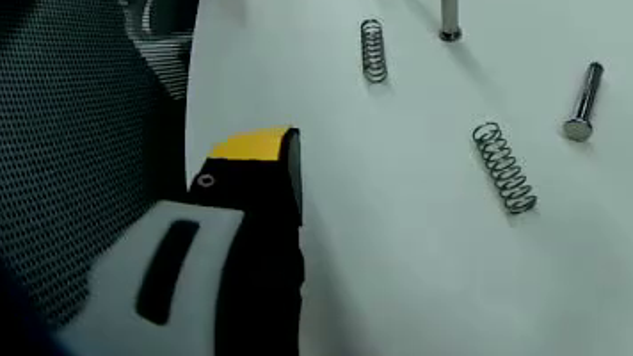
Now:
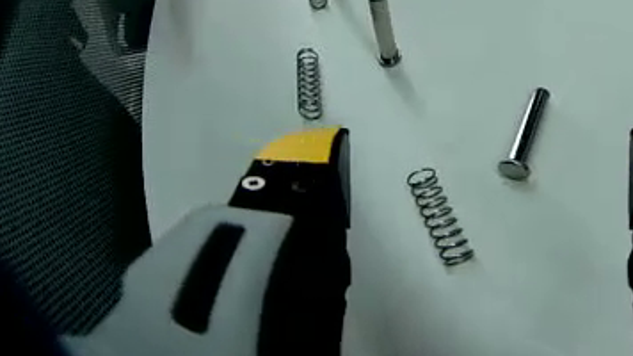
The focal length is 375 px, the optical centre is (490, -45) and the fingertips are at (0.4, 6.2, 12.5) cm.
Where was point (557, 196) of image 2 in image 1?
[612, 156]
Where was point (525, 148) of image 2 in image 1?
[586, 111]
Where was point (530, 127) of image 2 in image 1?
[589, 94]
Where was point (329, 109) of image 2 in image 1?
[392, 74]
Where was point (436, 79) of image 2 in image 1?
[496, 53]
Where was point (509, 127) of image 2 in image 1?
[569, 93]
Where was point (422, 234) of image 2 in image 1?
[487, 183]
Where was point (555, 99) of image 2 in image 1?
[608, 74]
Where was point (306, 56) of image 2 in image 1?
[371, 26]
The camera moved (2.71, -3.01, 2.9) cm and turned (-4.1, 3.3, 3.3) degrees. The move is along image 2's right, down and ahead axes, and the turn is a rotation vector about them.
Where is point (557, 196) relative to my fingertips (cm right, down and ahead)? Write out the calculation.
Same point in image 1: (612, 156)
Lens distortion: too large to triangulate
Estimated depth ≈ 16.0 cm
Right of the camera ≈ 3.4 cm
Down from the camera ≈ 12.3 cm
From the fingertips = (right, down, depth) - fingertips = (3.4, 12.3, 16.0) - (0.4, 6.2, 12.5) = (3.0, 6.1, 3.5) cm
Between the fingers? no
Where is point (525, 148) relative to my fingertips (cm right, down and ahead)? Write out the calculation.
Same point in image 1: (586, 111)
Lens distortion: too large to triangulate
Estimated depth ≈ 17.6 cm
Right of the camera ≈ 1.8 cm
Down from the camera ≈ 10.0 cm
From the fingertips = (right, down, depth) - fingertips = (1.8, 10.0, 17.6) - (0.4, 6.2, 12.5) = (1.4, 3.8, 5.1) cm
Between the fingers? no
